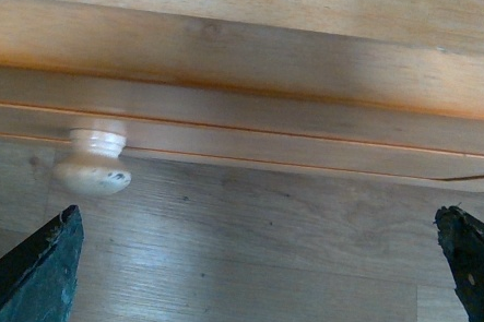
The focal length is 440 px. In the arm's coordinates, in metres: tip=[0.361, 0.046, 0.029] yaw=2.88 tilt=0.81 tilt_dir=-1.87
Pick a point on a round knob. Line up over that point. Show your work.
Round knob: at (93, 171)
Where the gripper would land: (206, 239)
Gap right in the image ~ -0.045 m
Gap up in the image ~ 0.015 m
Image right, in the arm's axes = (cos(yaw), sin(yaw)) = (cos(2.88), sin(2.88)) = (-0.966, 0.259)
Image up, in the arm's axes = (-sin(yaw), cos(yaw)) = (-0.259, -0.966)
Move = gap right * image right + gap up * image up = -0.045 * (-0.966, 0.259) + 0.015 * (-0.259, -0.966) = (0.040, -0.026) m
Target = tip + move = (0.361, 0.046) + (0.040, -0.026) = (0.401, 0.020) m
Distance to move = sqrt(0.040**2 + (-0.026)**2) = 0.048 m
Lined up before moving (within 0.02 m)? 0.048 >= 0.02, so no
